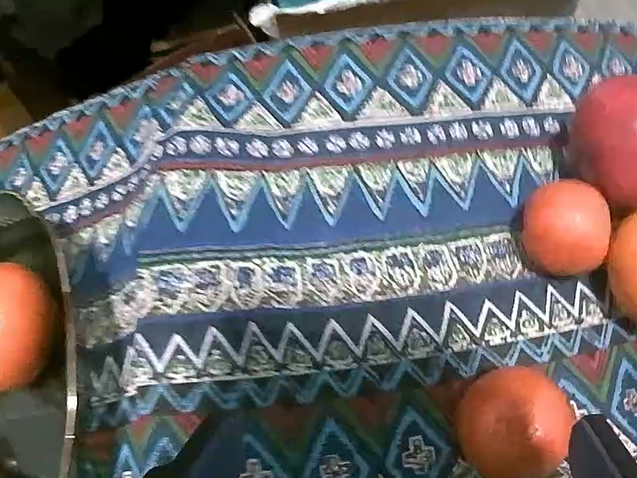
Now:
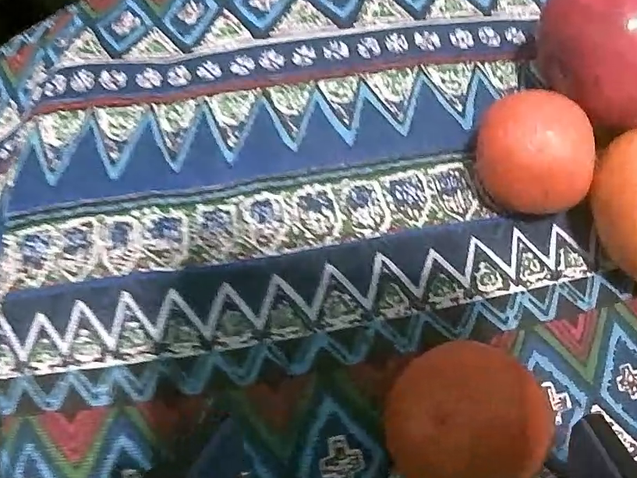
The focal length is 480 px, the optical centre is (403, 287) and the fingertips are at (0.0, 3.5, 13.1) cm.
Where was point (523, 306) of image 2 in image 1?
[554, 344]
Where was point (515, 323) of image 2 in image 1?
[548, 357]
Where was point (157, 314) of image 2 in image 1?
[278, 341]
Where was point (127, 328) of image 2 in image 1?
[253, 350]
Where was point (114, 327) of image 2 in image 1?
[242, 349]
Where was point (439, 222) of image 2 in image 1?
[492, 280]
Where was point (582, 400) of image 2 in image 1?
[597, 415]
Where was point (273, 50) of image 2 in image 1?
[359, 132]
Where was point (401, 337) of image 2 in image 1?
[463, 365]
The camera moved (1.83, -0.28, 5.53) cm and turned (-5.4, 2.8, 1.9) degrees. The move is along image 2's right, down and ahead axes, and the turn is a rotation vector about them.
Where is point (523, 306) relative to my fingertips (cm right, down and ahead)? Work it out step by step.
In image 1: (554, 344)
Lens distortion: too large to triangulate
Estimated depth: about 16.8 cm
Right of the camera = (x - centre x) * depth / focal length = (523 - 403) * 16.8 / 480 = 4.2 cm
Down from the camera = (y - centre y) * depth / focal length = (306 - 287) * 16.8 / 480 = 0.7 cm
From the fingertips = (right, down, depth) - fingertips = (4.2, 0.7, 16.8) - (0.0, 3.5, 13.1) = (4.2, -2.8, 3.7) cm
Is that point where the fingertips would close? no
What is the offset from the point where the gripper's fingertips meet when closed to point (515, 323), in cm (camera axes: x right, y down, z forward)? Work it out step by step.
In image 1: (548, 357)
Lens distortion: too large to triangulate
Estimated depth: about 16.5 cm
Right of the camera: about 4.0 cm
Down from the camera: about 1.3 cm
From the fingertips = (right, down, depth) - fingertips = (4.0, 1.3, 16.5) - (0.0, 3.5, 13.1) = (4.0, -2.2, 3.4) cm
Is that point where the fingertips would close? no
